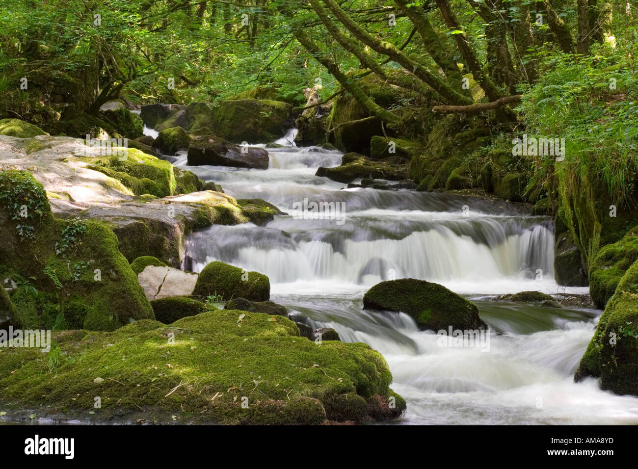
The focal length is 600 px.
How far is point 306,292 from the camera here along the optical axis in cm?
955

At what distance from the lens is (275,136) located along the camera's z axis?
23.5 m

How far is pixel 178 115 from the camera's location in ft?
79.9

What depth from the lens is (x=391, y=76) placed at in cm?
1364

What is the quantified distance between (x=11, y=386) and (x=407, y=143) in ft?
52.5

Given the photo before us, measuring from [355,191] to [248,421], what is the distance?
456 inches

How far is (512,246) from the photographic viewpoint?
11.3m

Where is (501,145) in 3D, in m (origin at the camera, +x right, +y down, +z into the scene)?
(4.14, -2.02, 13.71)

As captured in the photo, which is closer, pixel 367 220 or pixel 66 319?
pixel 66 319

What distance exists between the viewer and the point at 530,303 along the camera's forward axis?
864cm

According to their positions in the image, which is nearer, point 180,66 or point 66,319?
point 66,319

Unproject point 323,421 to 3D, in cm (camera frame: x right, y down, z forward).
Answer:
(3, 116, 373)

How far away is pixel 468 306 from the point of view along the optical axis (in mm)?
7406

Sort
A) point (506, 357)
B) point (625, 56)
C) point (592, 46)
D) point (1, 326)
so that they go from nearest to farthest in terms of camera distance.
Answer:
point (1, 326), point (506, 357), point (625, 56), point (592, 46)

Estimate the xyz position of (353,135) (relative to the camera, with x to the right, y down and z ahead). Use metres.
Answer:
(1.11, -3.22, 19.67)

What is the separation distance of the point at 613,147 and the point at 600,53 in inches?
165

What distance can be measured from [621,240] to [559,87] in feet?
7.50

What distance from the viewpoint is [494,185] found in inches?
555

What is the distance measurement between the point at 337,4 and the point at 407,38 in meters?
2.85

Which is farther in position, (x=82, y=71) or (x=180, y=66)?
(x=82, y=71)

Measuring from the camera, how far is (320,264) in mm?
10680

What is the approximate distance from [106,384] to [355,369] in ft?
5.50

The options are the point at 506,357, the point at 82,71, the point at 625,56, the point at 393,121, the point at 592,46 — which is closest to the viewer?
the point at 506,357
